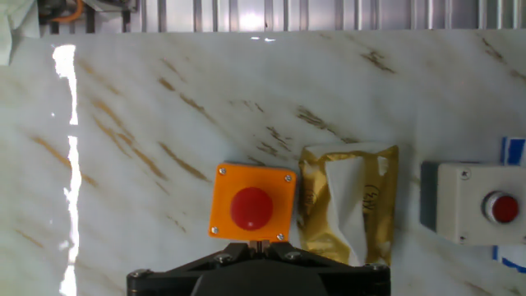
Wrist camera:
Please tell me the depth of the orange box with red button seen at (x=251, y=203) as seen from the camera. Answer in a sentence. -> It's about 33.3 cm away.
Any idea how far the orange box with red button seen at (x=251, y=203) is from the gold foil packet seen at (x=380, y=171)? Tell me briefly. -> About 13.0 cm apart.
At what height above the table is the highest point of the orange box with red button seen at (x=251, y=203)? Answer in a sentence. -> It reaches 8.9 cm.
